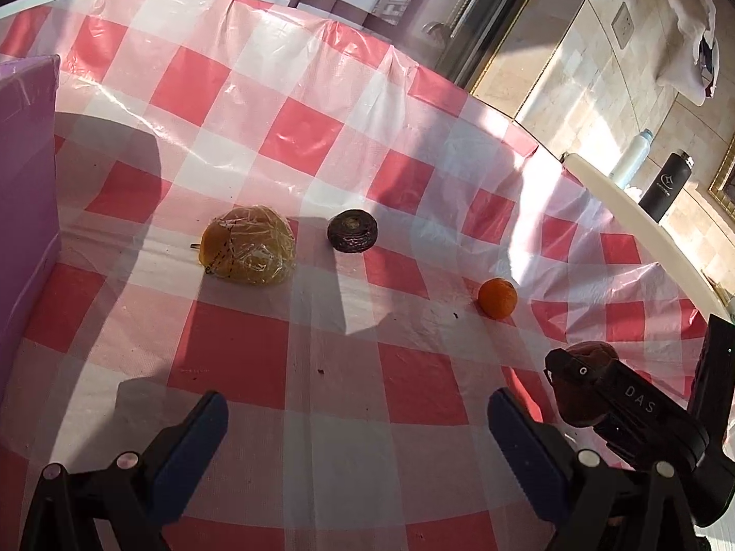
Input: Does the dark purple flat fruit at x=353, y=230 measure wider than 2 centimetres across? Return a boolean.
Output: True
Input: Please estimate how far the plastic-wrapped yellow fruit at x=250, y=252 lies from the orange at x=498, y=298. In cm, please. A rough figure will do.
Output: 21 centimetres.
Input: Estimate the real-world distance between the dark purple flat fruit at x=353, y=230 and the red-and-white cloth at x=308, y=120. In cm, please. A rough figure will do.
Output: 10 centimetres.
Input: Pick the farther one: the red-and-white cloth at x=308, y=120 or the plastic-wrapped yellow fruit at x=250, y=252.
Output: The red-and-white cloth.
